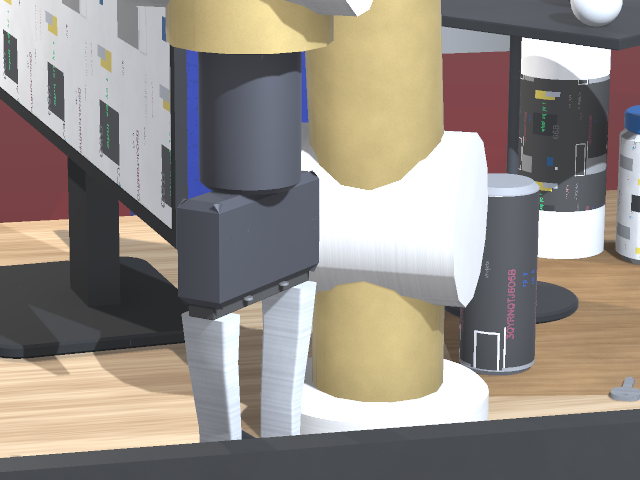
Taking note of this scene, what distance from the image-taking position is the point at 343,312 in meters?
1.466

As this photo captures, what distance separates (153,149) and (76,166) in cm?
25.8

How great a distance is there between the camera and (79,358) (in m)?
1.675

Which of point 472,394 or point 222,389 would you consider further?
point 472,394

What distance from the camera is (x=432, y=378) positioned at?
148.9 centimetres

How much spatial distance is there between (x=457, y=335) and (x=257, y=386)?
0.618 feet

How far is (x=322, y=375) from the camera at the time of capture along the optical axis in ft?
4.890

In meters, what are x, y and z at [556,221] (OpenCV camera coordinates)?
(0.194, -0.015, 1.939)

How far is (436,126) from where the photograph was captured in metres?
1.440

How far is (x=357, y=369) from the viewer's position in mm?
1471

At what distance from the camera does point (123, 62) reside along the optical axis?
61.95 inches

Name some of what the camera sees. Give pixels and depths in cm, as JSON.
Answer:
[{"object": "key", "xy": [626, 391], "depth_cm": 159.7}]

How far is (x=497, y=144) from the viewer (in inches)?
209.30

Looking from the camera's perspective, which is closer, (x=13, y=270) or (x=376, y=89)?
(x=376, y=89)

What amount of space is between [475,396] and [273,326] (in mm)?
273

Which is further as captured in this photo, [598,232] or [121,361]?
[598,232]

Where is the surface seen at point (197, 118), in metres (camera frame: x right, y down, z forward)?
(-0.157, -0.156, 3.020)

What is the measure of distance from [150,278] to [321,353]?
1.259ft
